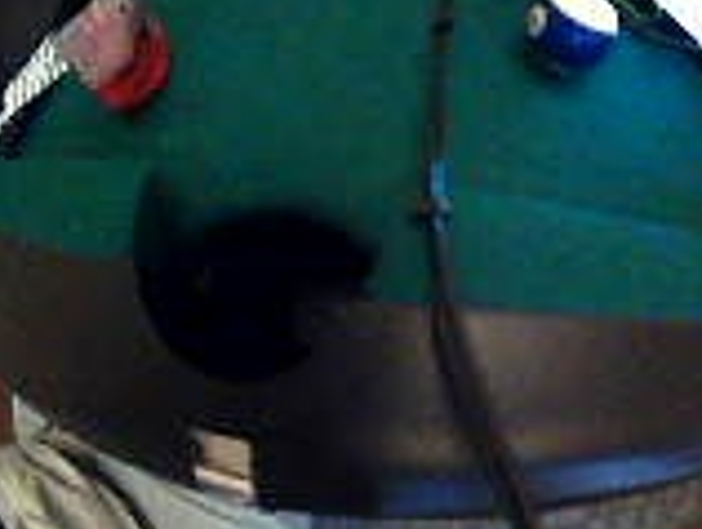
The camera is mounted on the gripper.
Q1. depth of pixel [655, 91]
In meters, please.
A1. 0.187

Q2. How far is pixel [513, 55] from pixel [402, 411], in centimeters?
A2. 22.5

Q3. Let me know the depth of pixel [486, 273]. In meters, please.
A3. 0.167

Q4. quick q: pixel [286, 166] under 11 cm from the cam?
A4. no

